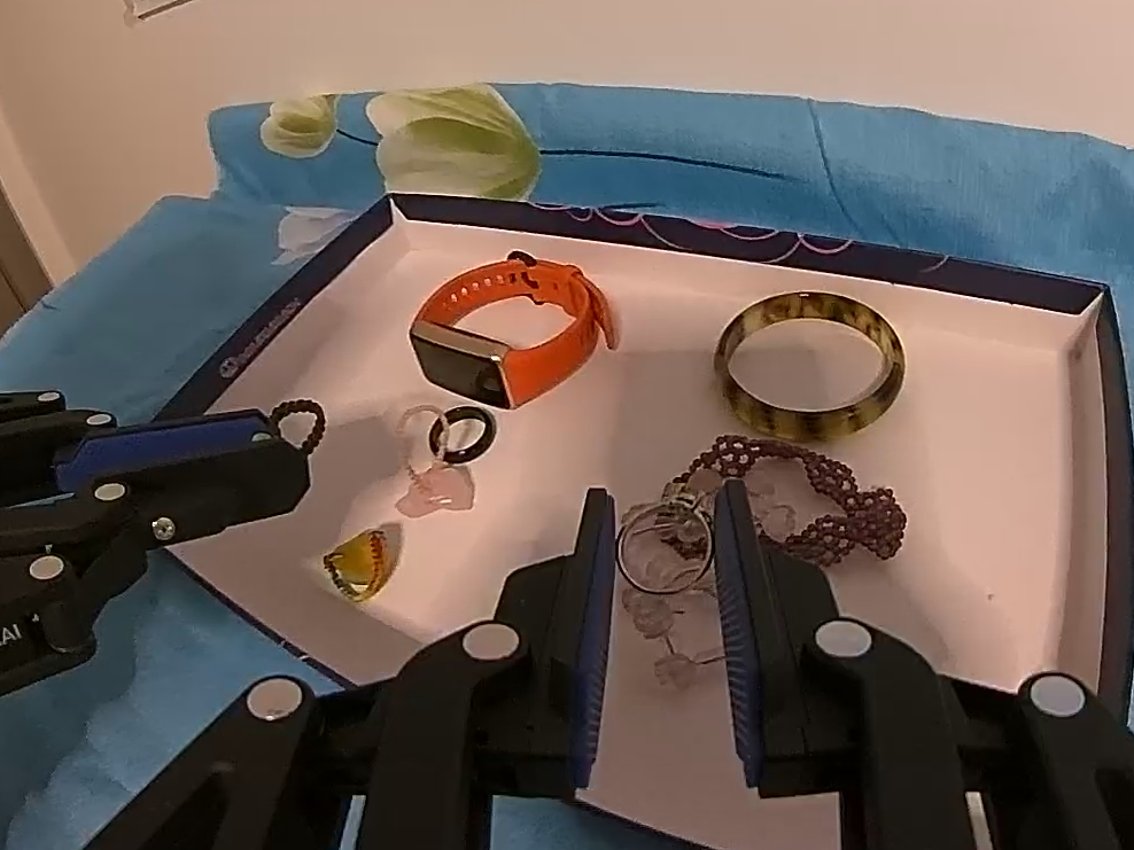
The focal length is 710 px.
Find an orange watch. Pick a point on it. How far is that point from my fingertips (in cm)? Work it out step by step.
Where the fingertips would meet: at (665, 529), depth ~ 12.9 cm
Orange watch: at (480, 367), depth ~ 22.0 cm
Forward = object depth - fingertip depth = 22.0 - 12.9 = 9.1 cm
Right of the fingertips ~ -5.8 cm
Down from the fingertips ~ -2.6 cm
Distance = sqrt(forward**2 + right**2 + down**2) = sqrt(9.1**2 + (-5.8)**2 + (-2.6)**2) = 11.1 cm
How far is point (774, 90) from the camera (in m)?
0.296
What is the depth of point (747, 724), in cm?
7.3
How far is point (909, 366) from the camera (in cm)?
21.9
